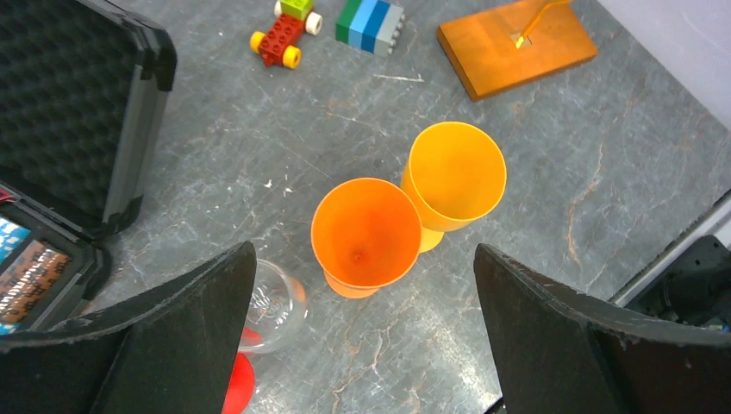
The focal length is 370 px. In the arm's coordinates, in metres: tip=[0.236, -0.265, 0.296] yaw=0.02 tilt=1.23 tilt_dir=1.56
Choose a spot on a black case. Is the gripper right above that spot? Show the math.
Black case: at (90, 59)
Where the gripper would land: (353, 292)
Error right in the picture: about -0.226 m
Error up in the picture: about 0.194 m
Picture right, in the arm's axes = (cos(yaw), sin(yaw)) = (cos(0.02), sin(0.02)) = (1.000, 0.020)
Picture up, in the arm's axes = (-sin(yaw), cos(yaw)) = (-0.020, 1.000)
Move = error right * picture right + error up * picture up = -0.226 * (1.000, 0.020) + 0.194 * (-0.020, 1.000) = (-0.230, 0.189) m
Target = tip + move = (0.236, -0.265) + (-0.230, 0.189) = (0.006, -0.076) m
Length of the move = sqrt((-0.230)^2 + 0.189^2) = 0.298 m
Lined up (within 0.02 m)? 0.298 >= 0.02, so no
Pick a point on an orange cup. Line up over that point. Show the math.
Orange cup: at (366, 224)
Where the gripper would land: (353, 292)
Error right in the picture: about 0.015 m
Error up in the picture: about 0.071 m
Picture right, in the arm's axes = (cos(yaw), sin(yaw)) = (cos(0.02), sin(0.02)) = (1.000, 0.020)
Picture up, in the arm's axes = (-sin(yaw), cos(yaw)) = (-0.020, 1.000)
Move = error right * picture right + error up * picture up = 0.015 * (1.000, 0.020) + 0.071 * (-0.020, 1.000) = (0.014, 0.071) m
Target = tip + move = (0.236, -0.265) + (0.014, 0.071) = (0.250, -0.194) m
Length of the move = sqrt(0.014^2 + 0.071^2) = 0.072 m
Lined up to begin with (within 0.02 m)? 0.072 >= 0.02, so no
